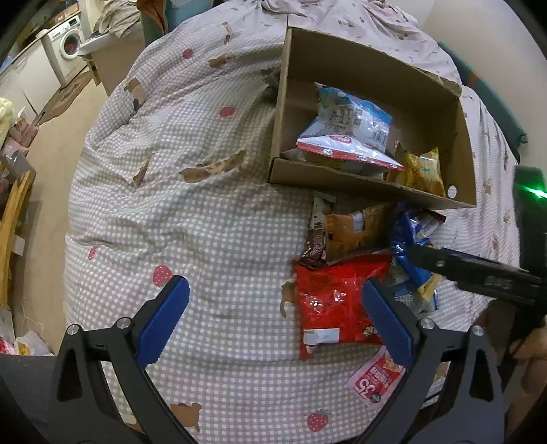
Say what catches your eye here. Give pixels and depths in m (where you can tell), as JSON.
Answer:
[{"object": "red snack bag", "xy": [337, 301], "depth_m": 0.167}, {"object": "yellow bag", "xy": [422, 171], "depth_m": 0.220}, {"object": "brown-and-orange packet", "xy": [342, 232], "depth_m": 0.199}, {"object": "small pink sachet", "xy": [374, 377], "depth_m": 0.160}, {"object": "checked bedcover", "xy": [191, 219], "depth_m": 0.202}, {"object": "cardboard box", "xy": [345, 181]}]

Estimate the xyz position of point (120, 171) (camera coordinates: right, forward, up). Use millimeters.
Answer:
(-209, 224, 65)

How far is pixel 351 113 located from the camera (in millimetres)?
209

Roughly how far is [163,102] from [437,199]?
0.414 meters

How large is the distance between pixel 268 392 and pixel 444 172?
1.239 ft

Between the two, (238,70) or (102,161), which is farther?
(238,70)

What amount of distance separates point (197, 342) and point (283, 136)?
0.848 ft

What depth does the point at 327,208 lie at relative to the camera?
22.8 cm

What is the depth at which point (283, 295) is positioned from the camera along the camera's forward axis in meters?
0.194

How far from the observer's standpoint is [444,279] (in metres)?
0.225

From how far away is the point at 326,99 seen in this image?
22.4 cm

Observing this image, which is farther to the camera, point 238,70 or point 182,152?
point 238,70

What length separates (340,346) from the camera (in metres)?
0.179

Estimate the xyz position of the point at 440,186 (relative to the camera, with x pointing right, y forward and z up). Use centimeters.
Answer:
(22.2, 21.5, 4.4)

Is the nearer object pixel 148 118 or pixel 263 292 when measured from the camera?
pixel 263 292

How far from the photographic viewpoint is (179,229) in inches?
7.74

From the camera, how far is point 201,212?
0.207 m

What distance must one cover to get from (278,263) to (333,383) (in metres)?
0.142
